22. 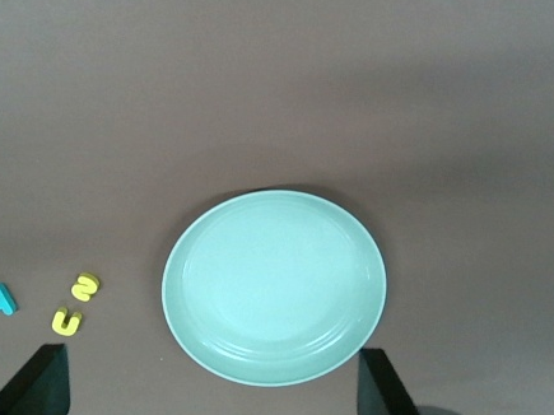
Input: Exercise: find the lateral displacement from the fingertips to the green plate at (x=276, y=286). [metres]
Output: 0.037 m right
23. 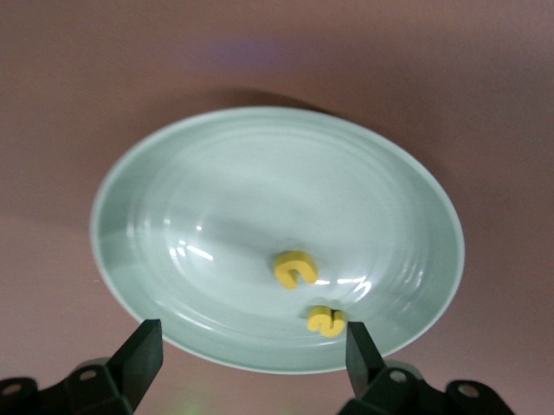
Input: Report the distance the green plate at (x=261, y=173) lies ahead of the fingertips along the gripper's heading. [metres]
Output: 0.014 m
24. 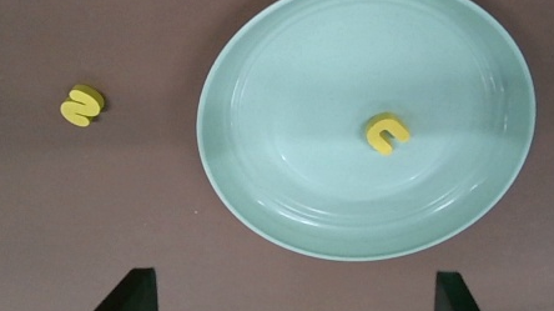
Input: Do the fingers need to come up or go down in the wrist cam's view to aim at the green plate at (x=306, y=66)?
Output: up
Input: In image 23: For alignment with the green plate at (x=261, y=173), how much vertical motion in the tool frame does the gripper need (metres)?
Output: 0.077 m up
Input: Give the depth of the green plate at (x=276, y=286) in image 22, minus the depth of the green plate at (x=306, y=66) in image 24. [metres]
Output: 0.173 m
